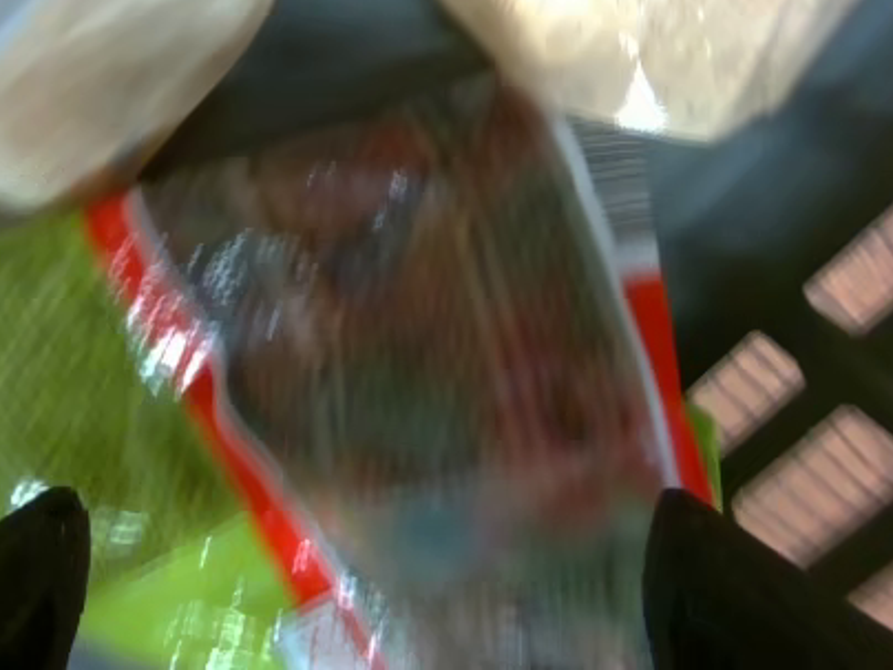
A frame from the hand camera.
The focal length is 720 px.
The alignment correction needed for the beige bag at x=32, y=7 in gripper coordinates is 0.051 meters to the left and 0.060 meters up.
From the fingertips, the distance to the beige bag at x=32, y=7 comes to 0.094 meters.
